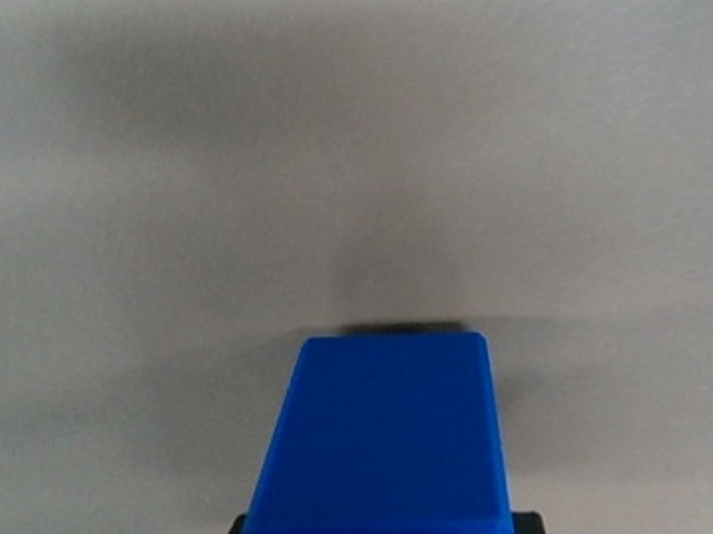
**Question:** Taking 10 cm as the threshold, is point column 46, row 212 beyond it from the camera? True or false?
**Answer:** True.

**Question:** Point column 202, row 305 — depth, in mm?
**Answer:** 202

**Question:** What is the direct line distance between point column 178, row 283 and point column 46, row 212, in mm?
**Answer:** 35

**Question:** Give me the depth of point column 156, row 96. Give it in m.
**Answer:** 0.183

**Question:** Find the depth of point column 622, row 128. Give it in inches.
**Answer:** 6.9

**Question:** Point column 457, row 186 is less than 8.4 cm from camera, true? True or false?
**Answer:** False.

